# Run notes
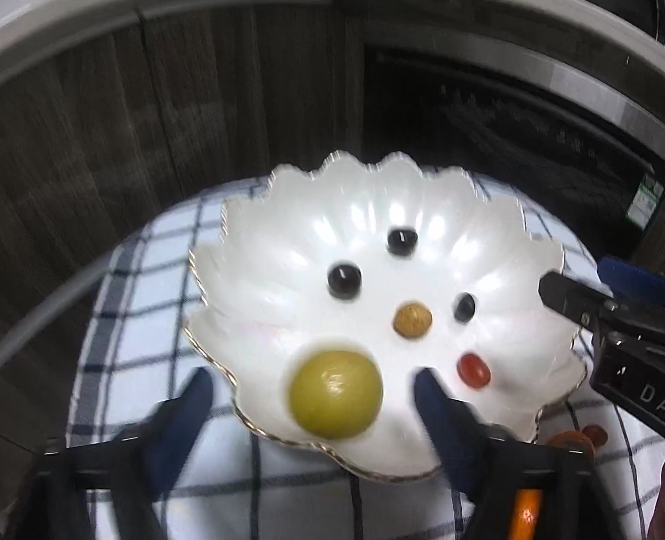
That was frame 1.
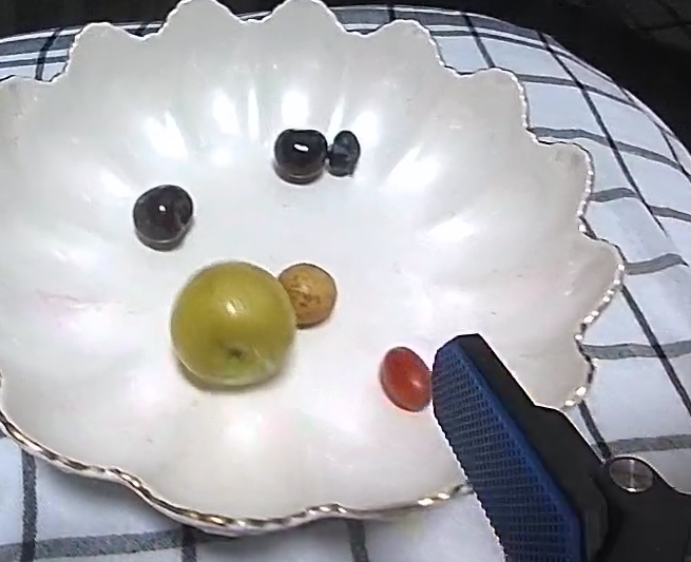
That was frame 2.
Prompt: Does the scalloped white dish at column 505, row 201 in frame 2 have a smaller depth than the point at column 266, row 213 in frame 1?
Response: No.

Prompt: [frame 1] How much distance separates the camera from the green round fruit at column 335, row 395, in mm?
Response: 144 millimeters.

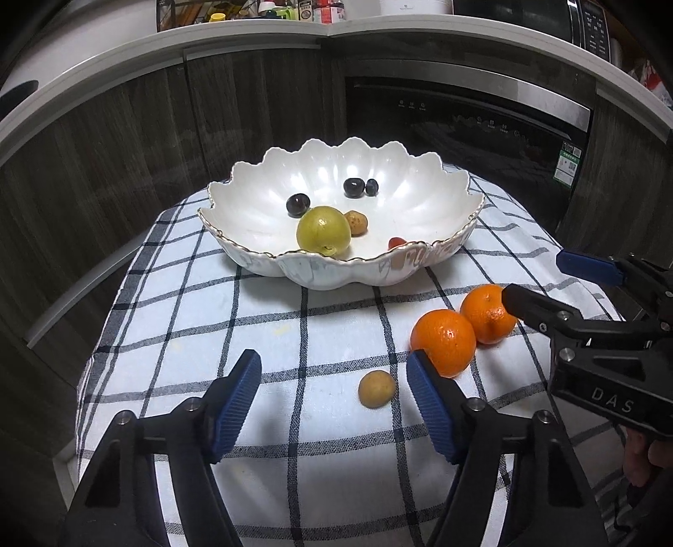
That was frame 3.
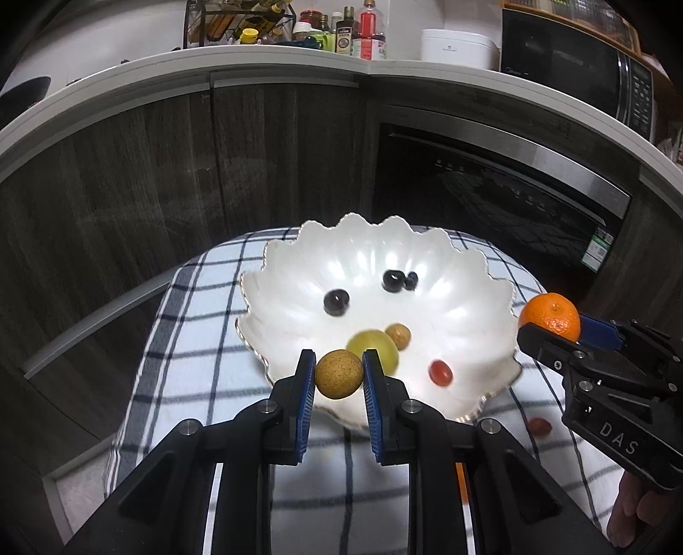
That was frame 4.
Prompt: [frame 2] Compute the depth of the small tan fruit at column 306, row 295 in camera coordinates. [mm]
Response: 273 millimeters.

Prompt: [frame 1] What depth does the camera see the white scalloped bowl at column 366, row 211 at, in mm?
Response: 299 millimeters.

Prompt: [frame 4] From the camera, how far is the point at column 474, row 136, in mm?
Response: 414 millimeters.

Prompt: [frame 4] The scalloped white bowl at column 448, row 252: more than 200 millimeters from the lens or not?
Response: Yes.

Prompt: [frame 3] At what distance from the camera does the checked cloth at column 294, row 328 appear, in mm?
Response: 196 millimeters.

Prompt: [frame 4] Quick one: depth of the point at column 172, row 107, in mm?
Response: 273 millimeters.

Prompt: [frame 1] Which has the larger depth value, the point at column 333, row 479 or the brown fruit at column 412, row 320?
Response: The brown fruit at column 412, row 320.

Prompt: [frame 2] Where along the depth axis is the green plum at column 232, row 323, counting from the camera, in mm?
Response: 229 millimeters.

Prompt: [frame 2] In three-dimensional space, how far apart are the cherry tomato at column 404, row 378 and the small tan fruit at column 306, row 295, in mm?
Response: 54 millimeters.

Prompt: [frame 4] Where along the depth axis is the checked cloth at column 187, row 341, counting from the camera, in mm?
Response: 253 millimeters.

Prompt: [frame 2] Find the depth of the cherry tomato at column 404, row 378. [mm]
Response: 263 millimeters.

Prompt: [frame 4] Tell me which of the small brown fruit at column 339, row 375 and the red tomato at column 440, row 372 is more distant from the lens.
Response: The red tomato.

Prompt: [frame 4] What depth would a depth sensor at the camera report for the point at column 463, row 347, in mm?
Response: 257 millimeters.

